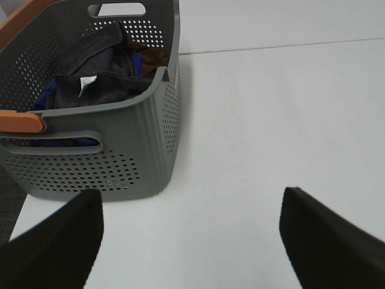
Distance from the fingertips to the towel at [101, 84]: 39.5 cm.
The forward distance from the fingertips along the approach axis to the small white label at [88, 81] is 35.5 cm.
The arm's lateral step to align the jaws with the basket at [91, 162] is 12.2 cm left.
